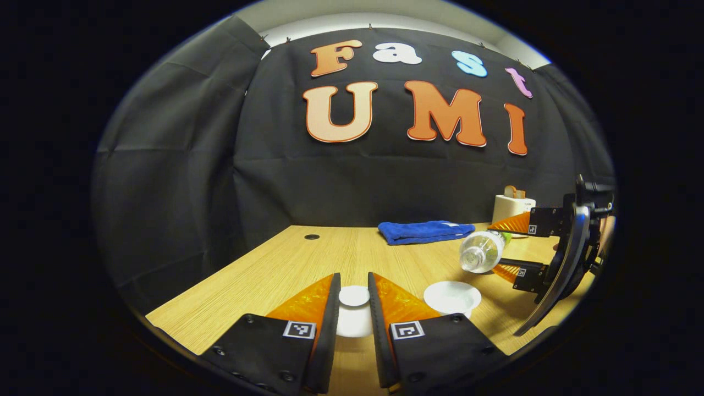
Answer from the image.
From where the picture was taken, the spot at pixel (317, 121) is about 66cm away.
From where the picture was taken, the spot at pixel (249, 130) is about 62cm away.
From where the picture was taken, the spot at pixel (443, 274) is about 35cm away.
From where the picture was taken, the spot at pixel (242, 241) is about 67cm away.
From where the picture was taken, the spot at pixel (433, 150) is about 64cm away.
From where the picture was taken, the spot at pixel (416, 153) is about 66cm away.
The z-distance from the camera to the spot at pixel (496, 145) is 56cm.
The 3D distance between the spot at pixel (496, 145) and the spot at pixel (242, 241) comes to 127cm.
